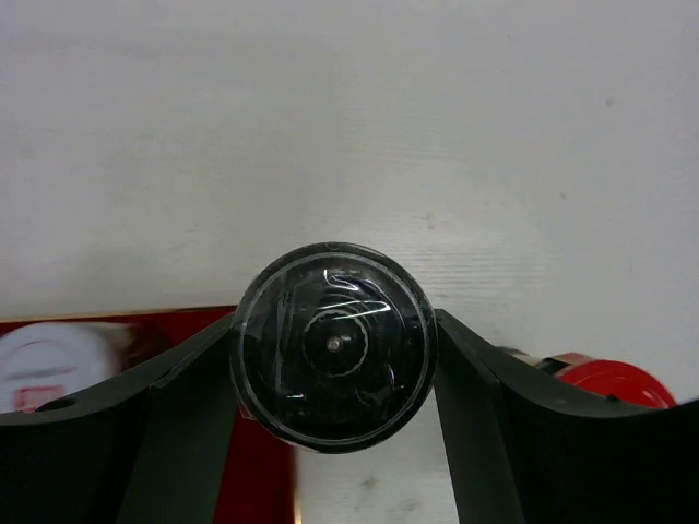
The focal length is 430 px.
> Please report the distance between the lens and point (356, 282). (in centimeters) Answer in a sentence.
The depth of point (356, 282) is 12.9 cm.
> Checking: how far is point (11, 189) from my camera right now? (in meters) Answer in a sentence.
Looking through the camera, point (11, 189) is about 0.297 m away.
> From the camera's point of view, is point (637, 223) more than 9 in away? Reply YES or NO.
YES
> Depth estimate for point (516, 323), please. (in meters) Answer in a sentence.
From the viewpoint of this photo, point (516, 323) is 0.305 m away.
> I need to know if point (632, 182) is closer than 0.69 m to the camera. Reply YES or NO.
YES
